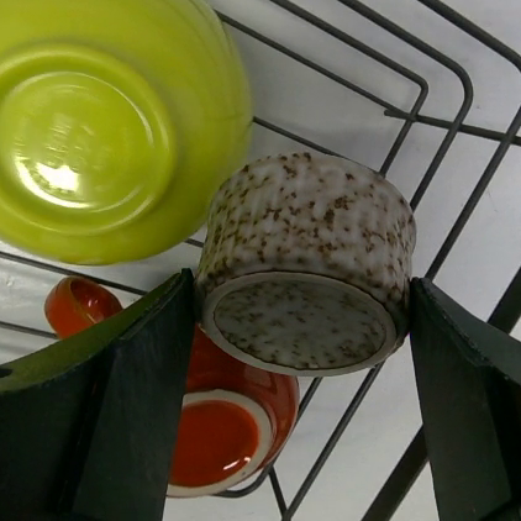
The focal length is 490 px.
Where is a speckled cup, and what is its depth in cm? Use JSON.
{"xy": [305, 273], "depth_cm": 11.8}
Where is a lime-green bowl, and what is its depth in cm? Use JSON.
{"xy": [91, 106], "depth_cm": 12.9}
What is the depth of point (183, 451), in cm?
17.6
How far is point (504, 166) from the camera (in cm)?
27.1
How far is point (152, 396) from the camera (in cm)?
10.4
